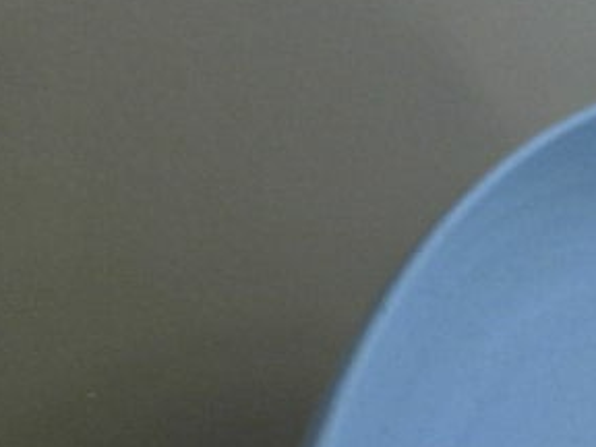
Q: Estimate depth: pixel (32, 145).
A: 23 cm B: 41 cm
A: A: 23 cm
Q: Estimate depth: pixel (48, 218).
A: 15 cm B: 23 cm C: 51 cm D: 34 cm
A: B: 23 cm
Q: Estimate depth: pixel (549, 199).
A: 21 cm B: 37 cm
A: A: 21 cm
